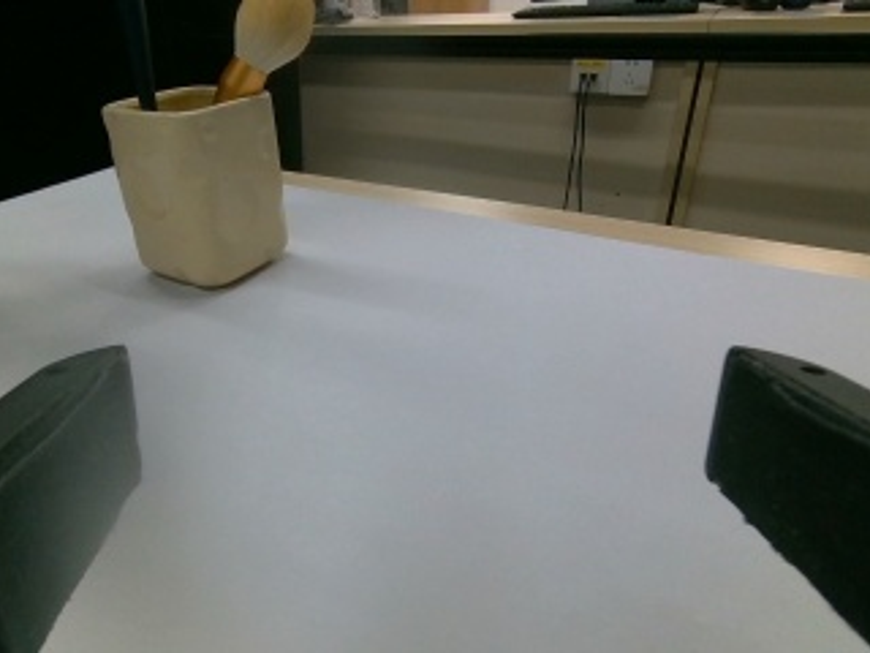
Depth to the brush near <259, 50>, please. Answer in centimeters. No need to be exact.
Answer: Around 33 cm.
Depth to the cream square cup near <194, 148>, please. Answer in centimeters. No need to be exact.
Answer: Around 32 cm.
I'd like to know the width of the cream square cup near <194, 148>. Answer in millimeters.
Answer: Maybe 97 mm.
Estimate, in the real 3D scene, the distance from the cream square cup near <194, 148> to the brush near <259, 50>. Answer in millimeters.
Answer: Somewhere around 68 mm.
